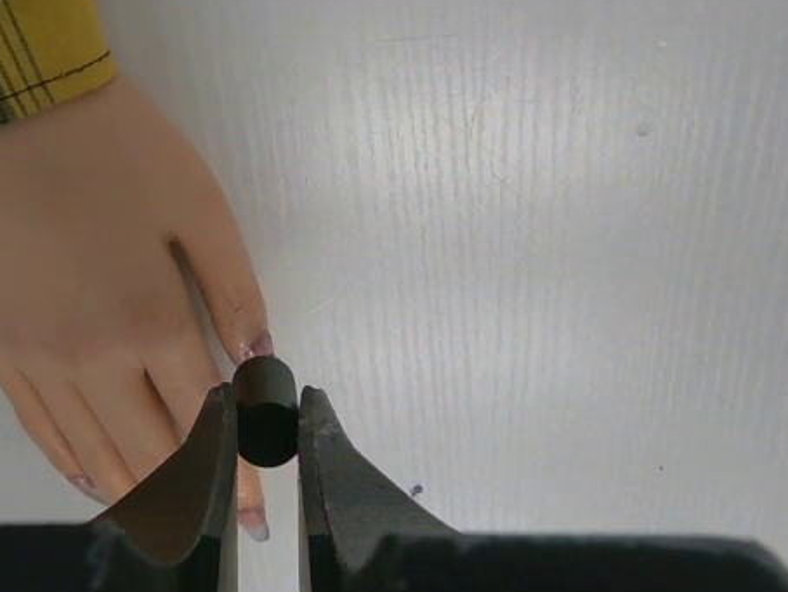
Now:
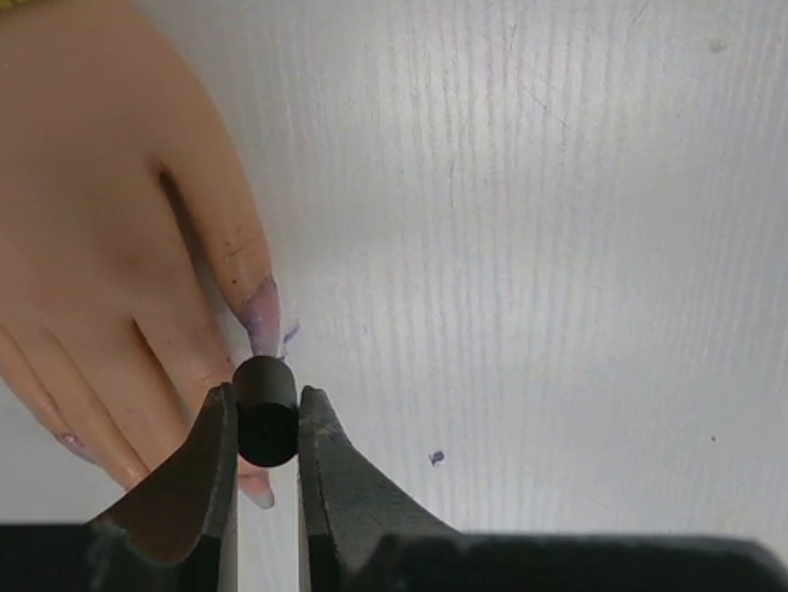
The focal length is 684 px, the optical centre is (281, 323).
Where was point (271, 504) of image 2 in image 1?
[266, 537]
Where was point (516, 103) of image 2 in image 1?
[477, 178]
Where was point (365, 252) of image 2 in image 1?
[349, 307]
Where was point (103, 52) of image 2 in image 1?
[124, 141]
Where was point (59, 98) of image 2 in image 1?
[87, 180]
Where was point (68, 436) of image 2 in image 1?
[79, 478]
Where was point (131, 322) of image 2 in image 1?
[143, 373]
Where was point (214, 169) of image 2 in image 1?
[218, 238]
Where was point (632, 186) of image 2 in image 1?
[579, 247]
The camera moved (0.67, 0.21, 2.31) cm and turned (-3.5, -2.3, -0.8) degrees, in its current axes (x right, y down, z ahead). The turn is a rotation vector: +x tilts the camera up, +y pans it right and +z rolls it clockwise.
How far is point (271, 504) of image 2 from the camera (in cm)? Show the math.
In image 1: (266, 537)
Lens distortion: small
With the camera's turn undone = (266, 537) rotated by (3.5, 2.3, 0.8) degrees = (291, 492)
Shift in x = 291 − 271 = 20 px
Pixels from centre = 291 − 281 = 10 px
Depth = (focal length × move right − pixels from centre × move ahead) ÷ shift = (684 × 0.67 − 10 × 2.31) ÷ 20 = (458.28 − 23.1) ÷ 20 = 435.18 ÷ 20 = 21.8 cm
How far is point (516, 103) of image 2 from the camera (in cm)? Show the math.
In image 1: (477, 178)
Lens distortion: small
With the camera's turn undone = (477, 178) rotated by (3.5, 2.3, 0.8) degrees = (513, 135)
Shift in y = 135 − 103 = 32 px
Pixels from centre = 135 − 323 = -188 px
Depth = (focal length × move down − pixels from centre × move ahead) ÷ shift = (684 × 0.21 − (-188) × 2.31) ÷ 32 = (143.64 − (-434.28)) ÷ 32 = 577.92 ÷ 32 = 18.1 cm
